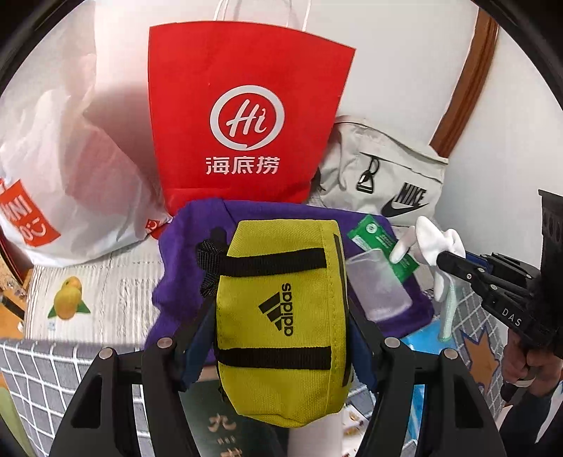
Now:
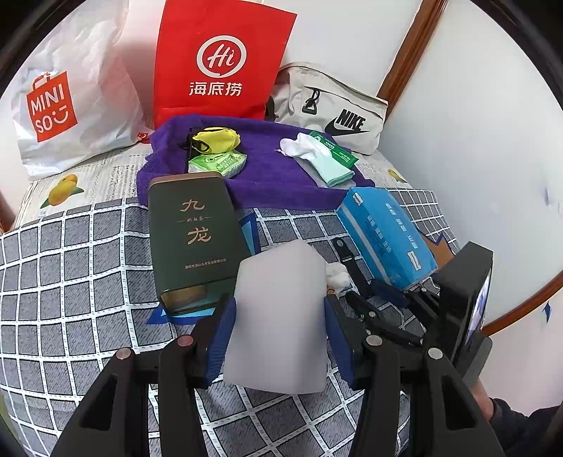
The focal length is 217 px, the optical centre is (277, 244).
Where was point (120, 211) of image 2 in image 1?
hidden
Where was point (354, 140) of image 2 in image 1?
[411, 217]
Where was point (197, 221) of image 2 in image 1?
[229, 442]
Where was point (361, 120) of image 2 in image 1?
[422, 192]
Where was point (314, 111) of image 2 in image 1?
[371, 189]
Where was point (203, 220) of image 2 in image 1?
[235, 440]
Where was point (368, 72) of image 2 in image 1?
[424, 115]
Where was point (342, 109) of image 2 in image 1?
[403, 183]
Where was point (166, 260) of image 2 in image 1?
out of view
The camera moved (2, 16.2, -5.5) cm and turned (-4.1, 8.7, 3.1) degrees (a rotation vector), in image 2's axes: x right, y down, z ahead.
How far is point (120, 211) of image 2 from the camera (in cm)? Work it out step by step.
Same point in image 1: hidden, so can't triangulate
Depth ~ 19.7 cm
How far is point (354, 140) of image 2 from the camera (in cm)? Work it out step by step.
Same point in image 1: (411, 217)
Lens distortion: too large to triangulate
Depth ~ 47.4 cm
